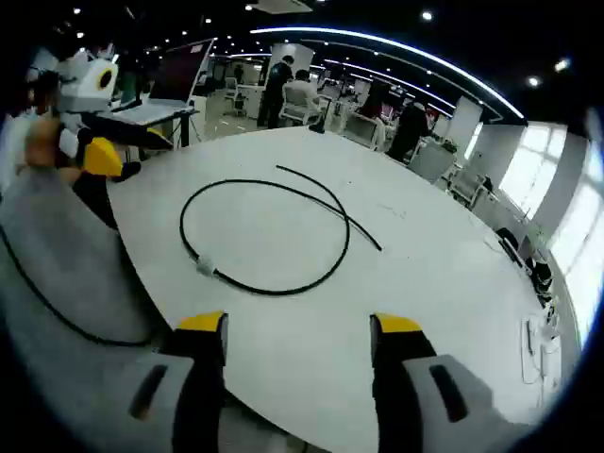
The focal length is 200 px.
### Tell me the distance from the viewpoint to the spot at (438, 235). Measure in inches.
10.8in or so.

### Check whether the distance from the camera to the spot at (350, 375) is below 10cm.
No

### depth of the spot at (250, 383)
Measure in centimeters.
Depth: 16.5cm.

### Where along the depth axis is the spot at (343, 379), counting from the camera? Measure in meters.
Looks like 0.158m.

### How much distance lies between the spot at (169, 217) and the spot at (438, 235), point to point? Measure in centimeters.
Roughly 53.3cm in a straight line.

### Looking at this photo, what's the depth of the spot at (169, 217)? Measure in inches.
Looks like 14.8in.

